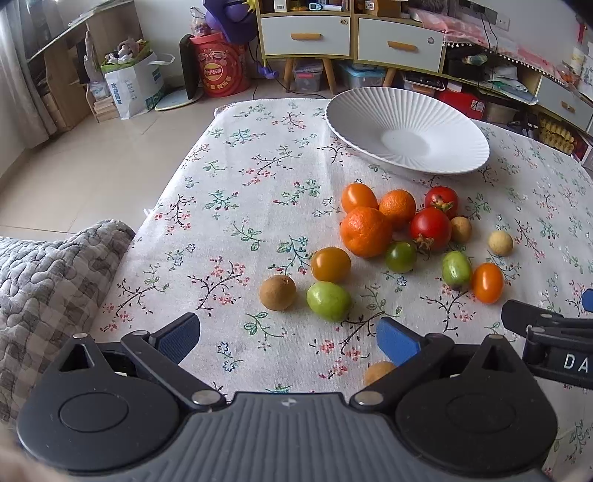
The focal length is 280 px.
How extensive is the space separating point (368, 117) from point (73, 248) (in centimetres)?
38.3

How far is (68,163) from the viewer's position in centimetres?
105.7

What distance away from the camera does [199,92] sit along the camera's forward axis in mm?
1173

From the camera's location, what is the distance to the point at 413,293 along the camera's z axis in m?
0.207

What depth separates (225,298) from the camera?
0.717 ft

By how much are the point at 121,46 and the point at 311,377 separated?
1593 mm

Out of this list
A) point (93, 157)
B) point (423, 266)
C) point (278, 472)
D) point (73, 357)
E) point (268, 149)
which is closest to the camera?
point (278, 472)

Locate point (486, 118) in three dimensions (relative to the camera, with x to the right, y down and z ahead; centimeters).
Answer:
(95.7, -65.6, 95.8)

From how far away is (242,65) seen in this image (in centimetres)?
109.2

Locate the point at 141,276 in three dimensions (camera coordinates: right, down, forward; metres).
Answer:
(-0.140, 0.022, 0.236)

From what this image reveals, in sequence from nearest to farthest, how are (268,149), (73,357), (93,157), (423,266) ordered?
1. (73,357)
2. (423,266)
3. (268,149)
4. (93,157)

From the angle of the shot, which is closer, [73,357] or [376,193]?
[73,357]

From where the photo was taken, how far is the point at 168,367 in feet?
0.235

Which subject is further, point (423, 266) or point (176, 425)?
point (423, 266)

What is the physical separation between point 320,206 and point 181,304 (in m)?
0.158

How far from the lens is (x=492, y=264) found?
0.187m

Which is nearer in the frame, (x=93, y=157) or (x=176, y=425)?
(x=176, y=425)

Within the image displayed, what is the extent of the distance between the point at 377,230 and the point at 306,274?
2.66 inches

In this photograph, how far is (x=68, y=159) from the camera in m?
1.082

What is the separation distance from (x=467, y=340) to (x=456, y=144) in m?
0.244

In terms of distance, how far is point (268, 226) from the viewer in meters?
0.258

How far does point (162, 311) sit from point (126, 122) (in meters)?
1.464

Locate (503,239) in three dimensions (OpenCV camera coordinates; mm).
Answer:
(202, -13, 201)
